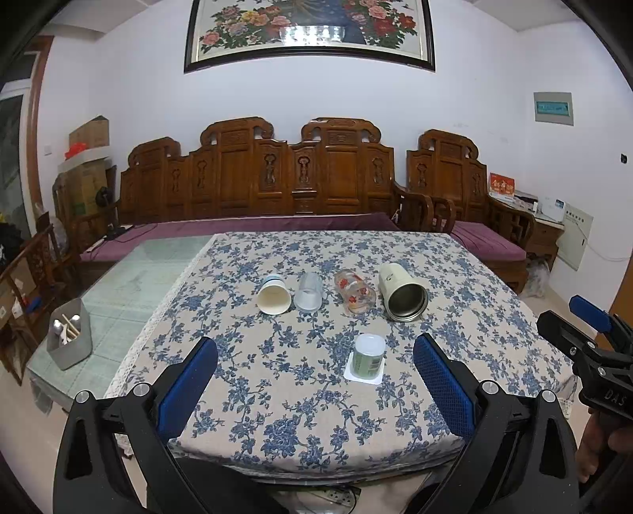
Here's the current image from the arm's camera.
lens-to-surface at [137, 131] distance: 132 centimetres
the surface at [321, 446] → the surface at [342, 112] length: 169 centimetres
the surface at [479, 344] depth (from camera): 40 centimetres
distant one of the surface at [469, 219], the surface at [213, 362]: The surface at [469, 219]
the surface at [321, 446] or the surface at [448, 363] farther away: The surface at [321, 446]
range to the surface at [342, 112]: 137 centimetres
true distance the surface at [213, 362] to the surface at [469, 219]: 192 centimetres
